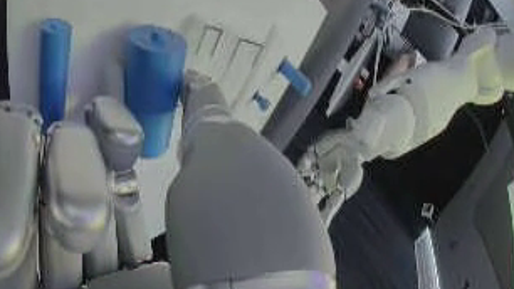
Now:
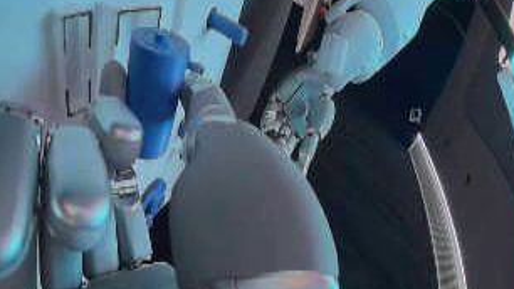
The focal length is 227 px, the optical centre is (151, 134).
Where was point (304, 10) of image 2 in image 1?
[342, 77]
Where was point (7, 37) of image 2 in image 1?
[156, 20]
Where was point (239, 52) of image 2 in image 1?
[288, 100]
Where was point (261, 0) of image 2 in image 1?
[315, 59]
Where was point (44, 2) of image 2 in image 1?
[189, 5]
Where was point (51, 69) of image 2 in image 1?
hidden
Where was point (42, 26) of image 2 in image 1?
[182, 23]
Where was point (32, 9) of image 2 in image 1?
[180, 6]
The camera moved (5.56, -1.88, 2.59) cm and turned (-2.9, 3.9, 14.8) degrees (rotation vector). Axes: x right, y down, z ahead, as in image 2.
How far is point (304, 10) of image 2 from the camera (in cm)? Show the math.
Same point in image 1: (342, 77)
Lens distortion: too large to triangulate
Depth ~ 121.5 cm
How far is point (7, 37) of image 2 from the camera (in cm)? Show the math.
Same point in image 1: (156, 20)
Lens distortion: too large to triangulate
Depth ~ 10.2 cm
